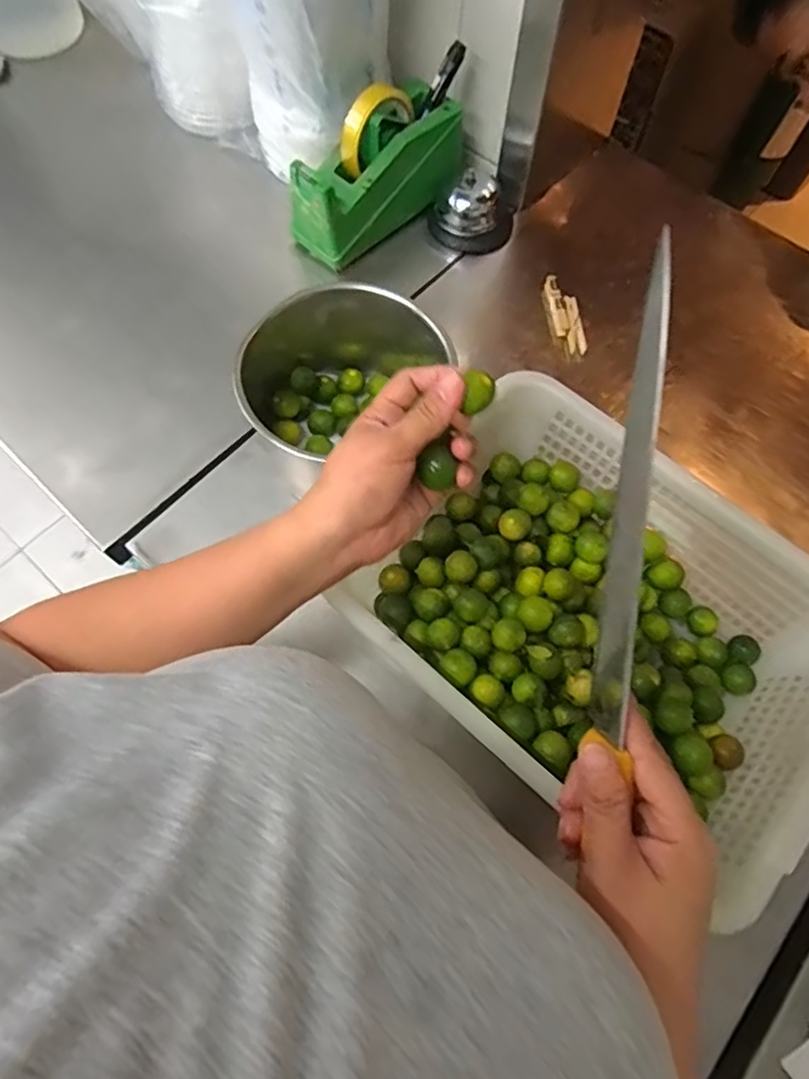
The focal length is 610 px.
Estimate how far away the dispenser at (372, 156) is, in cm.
66.9
